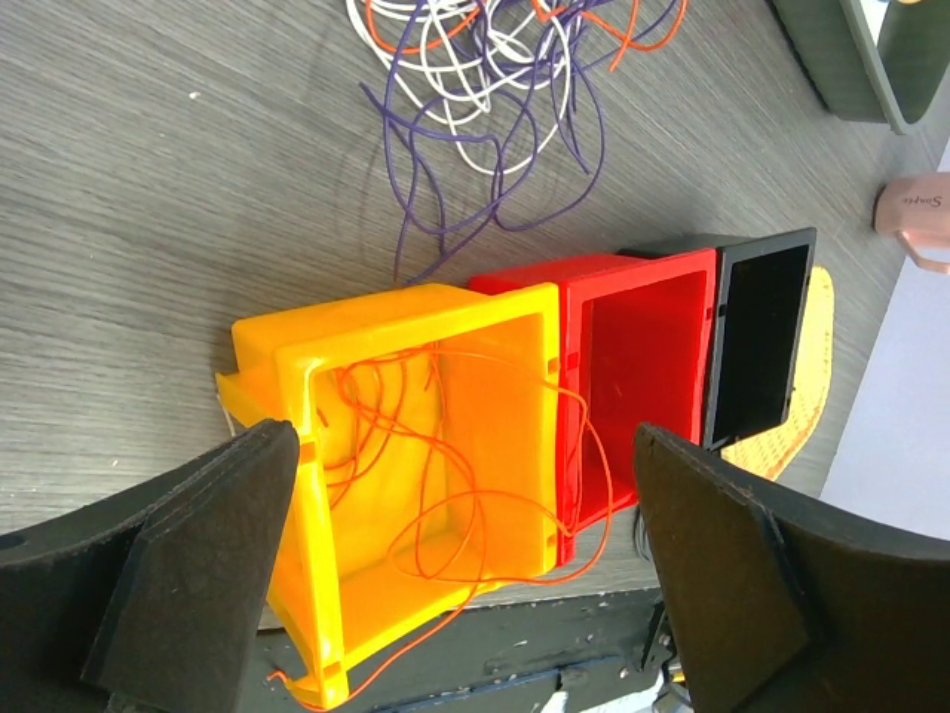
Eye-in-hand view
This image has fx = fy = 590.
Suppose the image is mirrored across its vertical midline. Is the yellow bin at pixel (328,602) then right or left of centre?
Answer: Right
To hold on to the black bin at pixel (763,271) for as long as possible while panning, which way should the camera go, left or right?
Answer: Right
